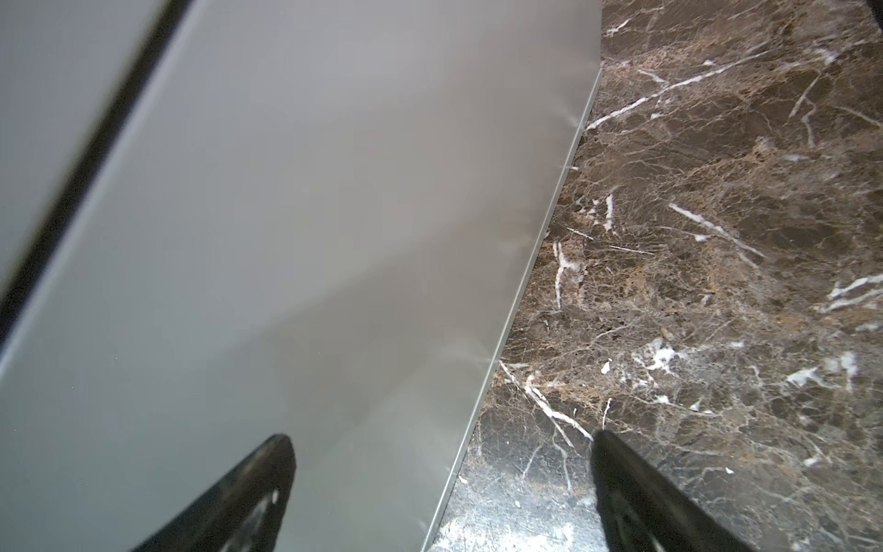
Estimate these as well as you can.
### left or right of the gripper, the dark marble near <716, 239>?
right

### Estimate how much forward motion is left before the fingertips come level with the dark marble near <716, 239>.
20.7 centimeters

